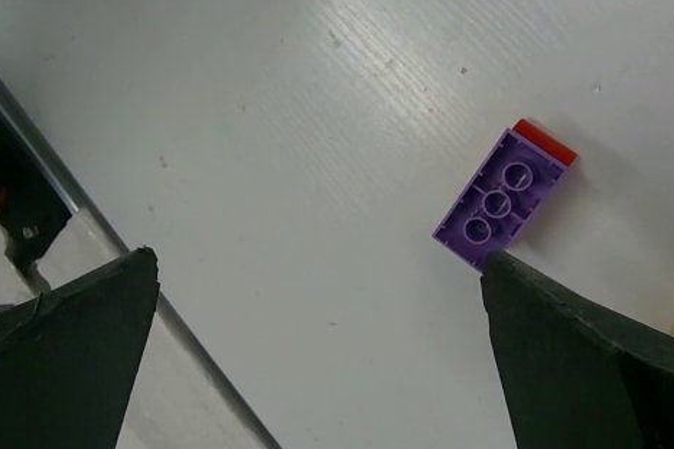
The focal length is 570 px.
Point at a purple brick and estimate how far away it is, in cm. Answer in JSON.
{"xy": [520, 173], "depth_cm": 25.1}
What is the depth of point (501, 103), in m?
0.283
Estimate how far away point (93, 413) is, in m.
0.113
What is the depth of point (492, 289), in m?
0.140
